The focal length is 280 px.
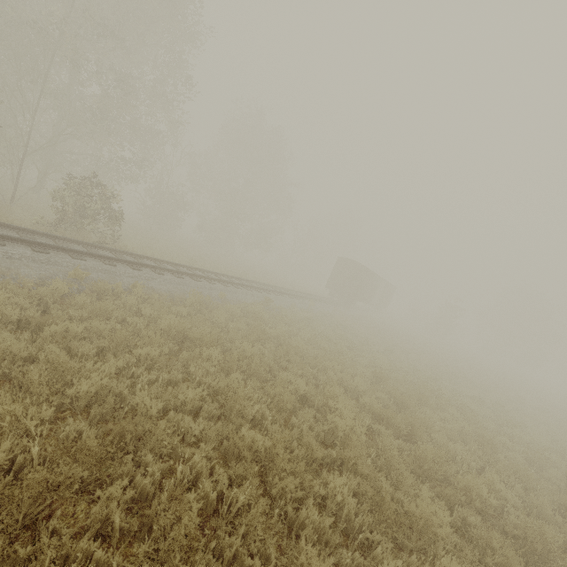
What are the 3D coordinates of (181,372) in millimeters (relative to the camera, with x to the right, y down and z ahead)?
(-2356, 2050, 6527)

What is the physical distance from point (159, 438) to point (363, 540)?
10.7ft

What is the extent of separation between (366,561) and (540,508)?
566 cm

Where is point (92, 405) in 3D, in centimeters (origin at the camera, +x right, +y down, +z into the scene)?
(-309, 197, 459)

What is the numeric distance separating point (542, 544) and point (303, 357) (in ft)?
23.9

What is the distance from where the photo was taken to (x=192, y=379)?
6.36m

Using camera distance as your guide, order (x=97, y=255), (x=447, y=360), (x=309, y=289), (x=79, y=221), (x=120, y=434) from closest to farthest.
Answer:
(x=120, y=434)
(x=97, y=255)
(x=79, y=221)
(x=447, y=360)
(x=309, y=289)

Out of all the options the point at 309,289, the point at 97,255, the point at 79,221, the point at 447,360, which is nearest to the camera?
the point at 97,255

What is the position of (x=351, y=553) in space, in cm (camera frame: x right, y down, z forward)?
(90, 357, 375)

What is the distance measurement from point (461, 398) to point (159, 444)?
14.1 m

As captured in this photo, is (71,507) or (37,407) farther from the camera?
(37,407)

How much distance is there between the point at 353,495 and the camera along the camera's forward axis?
4.82 m

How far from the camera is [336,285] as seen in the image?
100 feet

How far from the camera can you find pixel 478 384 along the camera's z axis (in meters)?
19.0

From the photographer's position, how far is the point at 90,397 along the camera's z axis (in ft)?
14.9

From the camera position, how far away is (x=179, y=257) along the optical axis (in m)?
19.2

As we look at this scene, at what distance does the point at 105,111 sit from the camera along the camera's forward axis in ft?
59.3

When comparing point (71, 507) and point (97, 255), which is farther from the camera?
point (97, 255)

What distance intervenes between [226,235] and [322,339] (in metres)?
28.4

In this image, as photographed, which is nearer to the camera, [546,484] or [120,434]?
[120,434]

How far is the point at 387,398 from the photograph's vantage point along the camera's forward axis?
32.9 ft
